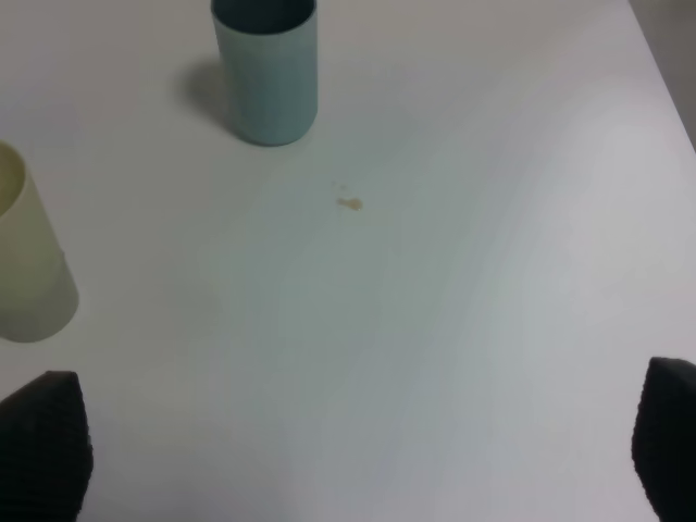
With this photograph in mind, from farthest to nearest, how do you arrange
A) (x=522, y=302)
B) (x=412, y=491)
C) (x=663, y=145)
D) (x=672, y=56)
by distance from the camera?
(x=672, y=56)
(x=663, y=145)
(x=522, y=302)
(x=412, y=491)

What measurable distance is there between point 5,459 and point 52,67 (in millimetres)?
519

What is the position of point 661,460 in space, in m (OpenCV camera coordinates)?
(0.053, 0.034, 0.114)

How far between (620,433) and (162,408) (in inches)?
9.91

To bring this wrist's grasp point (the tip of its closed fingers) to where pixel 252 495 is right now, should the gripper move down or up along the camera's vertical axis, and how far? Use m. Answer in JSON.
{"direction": "down", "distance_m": 0.088}

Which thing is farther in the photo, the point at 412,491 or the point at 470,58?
the point at 470,58

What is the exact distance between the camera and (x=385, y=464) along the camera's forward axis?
1.150ft

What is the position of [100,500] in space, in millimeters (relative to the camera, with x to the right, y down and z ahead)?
(-124, 119, 333)

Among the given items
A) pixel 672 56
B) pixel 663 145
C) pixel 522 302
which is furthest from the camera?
pixel 672 56

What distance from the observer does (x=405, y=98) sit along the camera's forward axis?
537 millimetres

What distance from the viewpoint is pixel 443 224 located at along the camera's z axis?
45.6cm

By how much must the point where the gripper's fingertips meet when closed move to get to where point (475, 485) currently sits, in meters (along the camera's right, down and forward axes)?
(0.063, 0.086, 0.226)

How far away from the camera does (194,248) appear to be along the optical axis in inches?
17.06

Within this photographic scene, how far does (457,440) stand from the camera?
14.19 inches

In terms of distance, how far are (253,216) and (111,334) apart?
0.121 m

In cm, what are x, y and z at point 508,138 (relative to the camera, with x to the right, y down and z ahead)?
(12.2, -9.5, 51.3)

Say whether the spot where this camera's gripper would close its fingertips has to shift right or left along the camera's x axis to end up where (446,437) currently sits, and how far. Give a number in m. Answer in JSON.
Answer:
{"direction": "right", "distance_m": 0.050}

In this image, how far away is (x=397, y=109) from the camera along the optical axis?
0.528m

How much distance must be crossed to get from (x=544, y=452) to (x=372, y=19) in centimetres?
41.1

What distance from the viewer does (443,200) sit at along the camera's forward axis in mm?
469

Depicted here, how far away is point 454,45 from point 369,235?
23.3 cm

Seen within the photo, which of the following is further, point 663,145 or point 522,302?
point 663,145

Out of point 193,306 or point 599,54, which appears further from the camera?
point 599,54

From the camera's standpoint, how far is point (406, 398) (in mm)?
374

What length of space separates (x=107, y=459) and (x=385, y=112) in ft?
1.058

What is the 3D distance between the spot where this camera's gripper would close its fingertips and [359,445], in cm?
24.6

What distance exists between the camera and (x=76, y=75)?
1.751 feet
